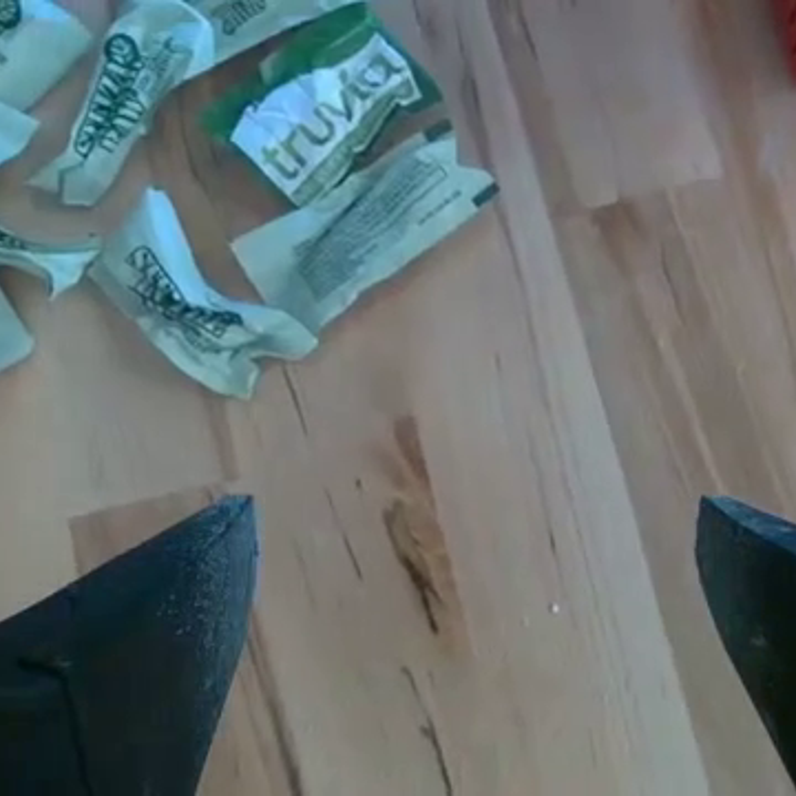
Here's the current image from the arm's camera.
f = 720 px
If you cropped rows off the top of the photo one at a time, which of the green-and-white packet at (x=213, y=332) or the green packet at (x=306, y=118) would disappear first?
[1] the green packet
[2] the green-and-white packet
-> 1
Which way must the camera pan, left or right, for the green-and-white packet at (x=213, y=332) to leave the frame without ever passing the middle?
[1] left
[2] right
-> 2
